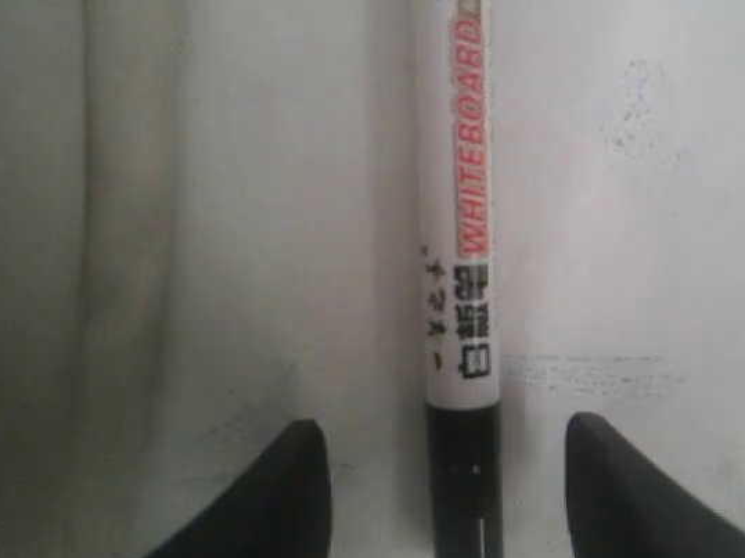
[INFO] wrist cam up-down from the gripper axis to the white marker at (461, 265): up: 4 cm
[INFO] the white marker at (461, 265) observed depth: 12 cm
